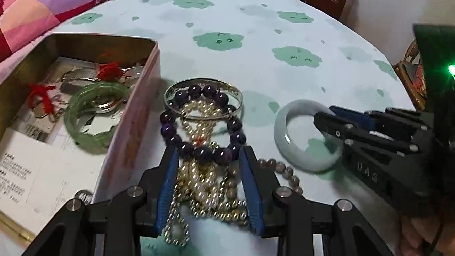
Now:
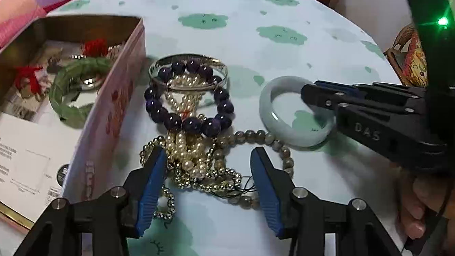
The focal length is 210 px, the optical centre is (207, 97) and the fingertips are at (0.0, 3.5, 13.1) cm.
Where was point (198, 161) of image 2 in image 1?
[211, 190]
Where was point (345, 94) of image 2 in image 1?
[354, 126]
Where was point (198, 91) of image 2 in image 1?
[213, 120]
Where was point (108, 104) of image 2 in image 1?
[126, 135]
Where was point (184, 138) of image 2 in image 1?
[197, 167]
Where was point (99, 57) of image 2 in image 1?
[114, 82]
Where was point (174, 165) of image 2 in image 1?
[189, 196]
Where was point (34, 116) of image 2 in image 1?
[48, 138]
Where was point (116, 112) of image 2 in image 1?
[133, 141]
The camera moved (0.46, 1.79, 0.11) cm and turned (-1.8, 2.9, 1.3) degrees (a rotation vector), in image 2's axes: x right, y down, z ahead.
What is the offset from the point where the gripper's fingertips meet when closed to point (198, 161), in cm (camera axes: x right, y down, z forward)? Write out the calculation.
Same point in image 1: (211, 190)
Lens distortion: too large to triangulate
Estimated depth ≈ 13.2 cm
Right of the camera ≈ -0.6 cm
Down from the camera ≈ 4.2 cm
Offset = (right, down, depth) - fingertips = (-0.6, 4.2, 13.2) - (0.0, 3.5, 13.1) = (-0.6, 0.7, 0.1) cm
If I closed now, would that point be between the fingertips? yes
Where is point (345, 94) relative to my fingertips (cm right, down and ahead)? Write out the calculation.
Same point in image 1: (354, 126)
Lens distortion: too large to triangulate
Estimated depth ≈ 13.8 cm
Right of the camera ≈ 10.8 cm
Down from the camera ≈ -0.3 cm
Offset = (right, down, depth) - fingertips = (10.8, -0.3, 13.8) - (0.0, 3.5, 13.1) = (10.8, -3.8, 0.7) cm
If I closed now, would that point be between the fingertips? no
